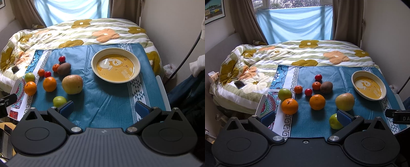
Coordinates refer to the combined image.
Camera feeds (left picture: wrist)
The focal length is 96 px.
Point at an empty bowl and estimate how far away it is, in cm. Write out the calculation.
Location: (94, 59)
Endpoints: (91, 65), (140, 65)
Apparent size = 140 − 91 = 49 px
Real size ≈ 19.7 cm
Depth = focal length × real size / apparent size = 96 × 19.7 / 49 = 38.6 cm
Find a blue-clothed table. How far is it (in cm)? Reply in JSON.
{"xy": [102, 105], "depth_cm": 30.3}
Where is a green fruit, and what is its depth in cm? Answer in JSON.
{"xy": [59, 101], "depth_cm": 26.8}
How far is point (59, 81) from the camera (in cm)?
36.1
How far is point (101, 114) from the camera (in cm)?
28.4
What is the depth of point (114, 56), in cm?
43.8
